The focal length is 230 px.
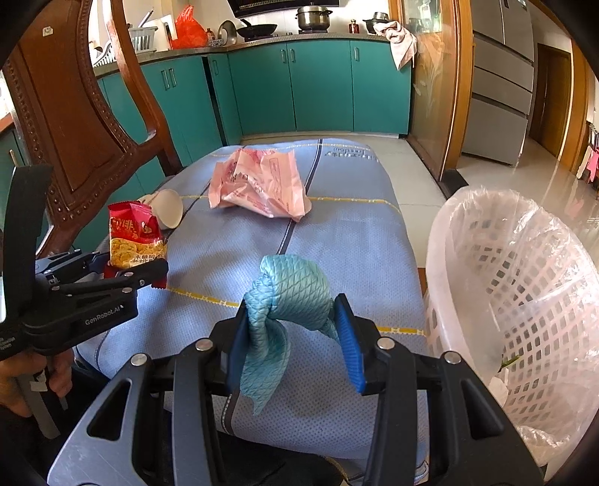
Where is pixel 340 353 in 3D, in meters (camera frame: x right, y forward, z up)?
(0.031, 0.147, -0.078)

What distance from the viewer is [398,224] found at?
0.764 ft

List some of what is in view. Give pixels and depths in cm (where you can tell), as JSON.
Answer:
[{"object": "white plastic basket", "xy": [524, 284]}, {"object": "knotted blue cloth", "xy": [288, 299], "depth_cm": 10.2}, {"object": "grey fridge", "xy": [502, 82]}]

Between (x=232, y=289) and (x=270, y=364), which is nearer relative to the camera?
(x=270, y=364)

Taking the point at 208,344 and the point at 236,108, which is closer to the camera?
the point at 208,344

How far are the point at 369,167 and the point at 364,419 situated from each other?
0.317 m

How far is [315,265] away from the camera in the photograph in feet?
0.380

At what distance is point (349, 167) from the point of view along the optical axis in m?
0.326

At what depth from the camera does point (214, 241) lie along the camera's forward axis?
0.248m

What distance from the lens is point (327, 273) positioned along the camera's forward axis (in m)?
0.200

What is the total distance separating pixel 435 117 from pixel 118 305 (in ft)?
4.737

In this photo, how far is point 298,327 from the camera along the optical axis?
16.6cm

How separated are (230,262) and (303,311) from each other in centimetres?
13.5

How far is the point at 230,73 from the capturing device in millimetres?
1257

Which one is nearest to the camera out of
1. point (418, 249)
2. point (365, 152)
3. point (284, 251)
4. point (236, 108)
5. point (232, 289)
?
point (232, 289)

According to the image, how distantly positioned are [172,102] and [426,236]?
49.07 inches

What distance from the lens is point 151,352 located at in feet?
0.512

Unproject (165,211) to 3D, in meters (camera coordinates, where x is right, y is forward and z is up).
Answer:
(-0.167, 0.256, 0.041)
